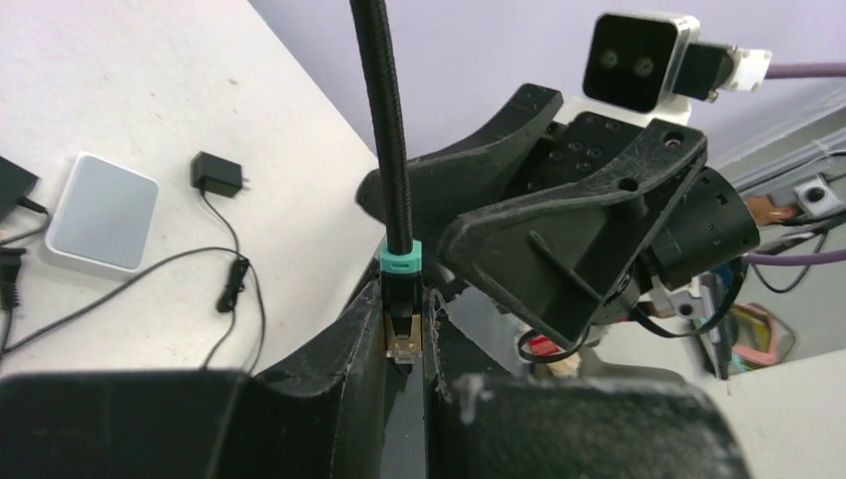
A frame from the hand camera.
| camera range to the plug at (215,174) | 47.5cm |
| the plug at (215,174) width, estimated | 3.9cm |
